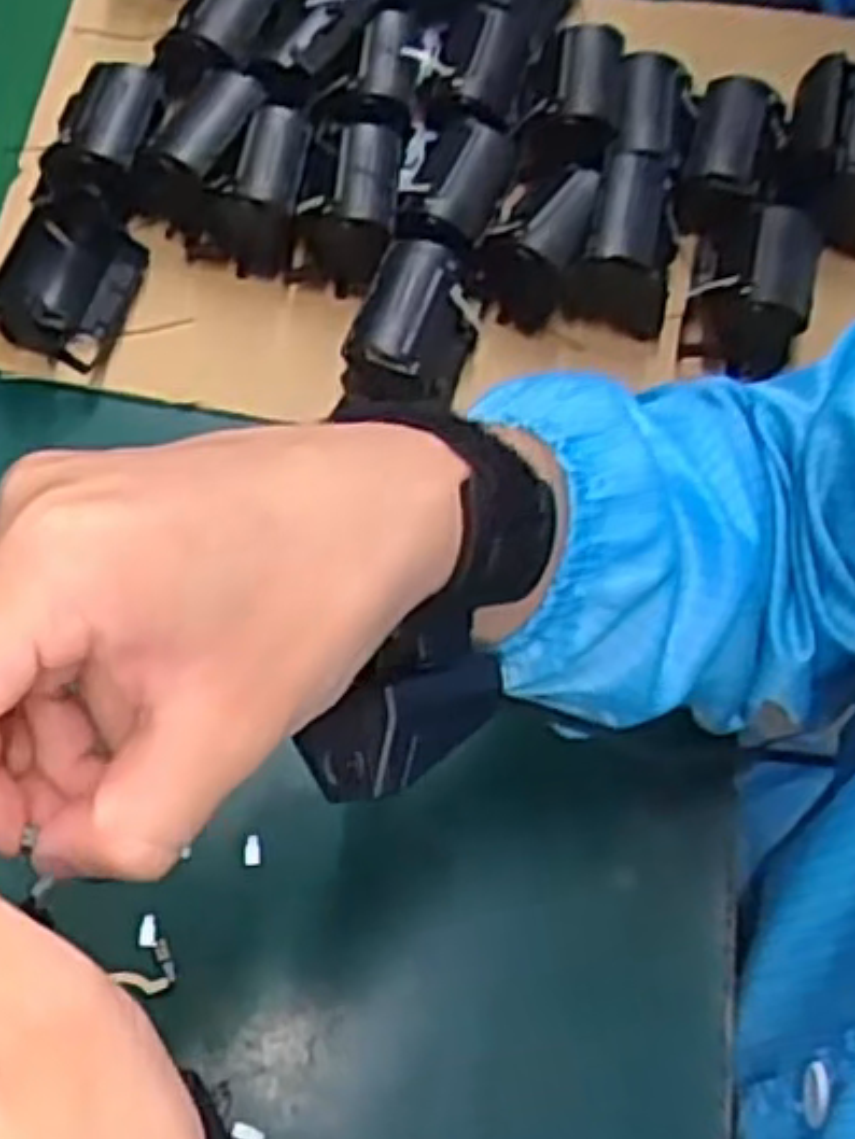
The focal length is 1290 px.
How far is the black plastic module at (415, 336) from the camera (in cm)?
56.0
